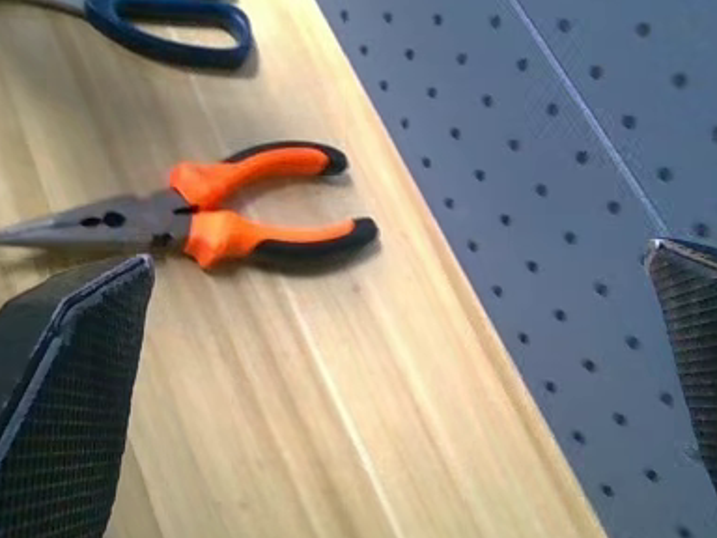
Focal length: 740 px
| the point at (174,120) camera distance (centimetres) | 32 |
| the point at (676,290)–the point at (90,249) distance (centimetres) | 21 |
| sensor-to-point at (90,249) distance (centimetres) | 26 |
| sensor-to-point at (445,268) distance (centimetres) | 35 |
